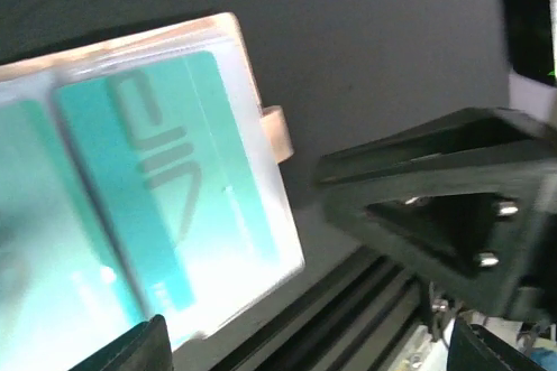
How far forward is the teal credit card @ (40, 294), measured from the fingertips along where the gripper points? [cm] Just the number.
1.7
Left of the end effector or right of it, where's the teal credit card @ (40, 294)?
left
